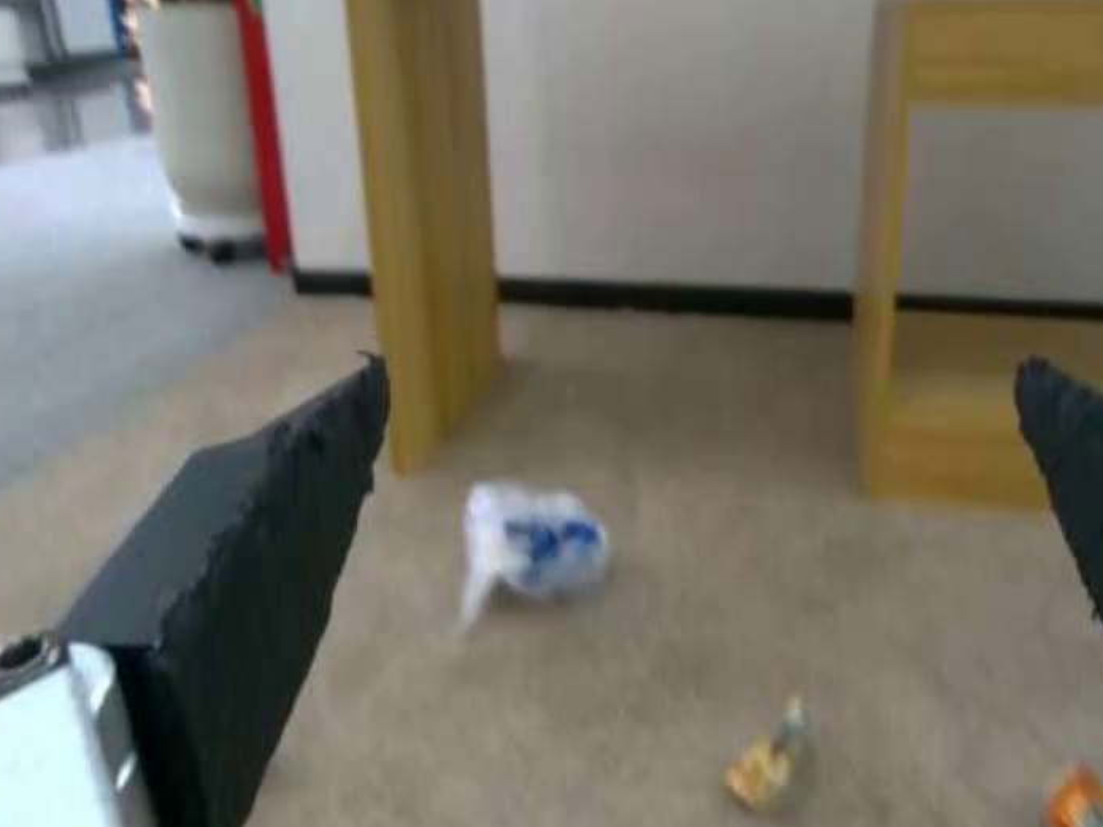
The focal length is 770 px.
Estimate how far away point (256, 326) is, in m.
1.585
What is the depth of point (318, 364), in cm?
141.9
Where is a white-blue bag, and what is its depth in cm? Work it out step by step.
Location: (534, 545)
Edge pixels: (464, 553), (608, 553)
Span in the image = 608 - 464 = 144 px
Real span ≈ 15.9 cm
Depth = focal length × real span / span in the image = 770 × 15.9 / 144 = 85.0 cm
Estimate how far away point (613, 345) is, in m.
1.464
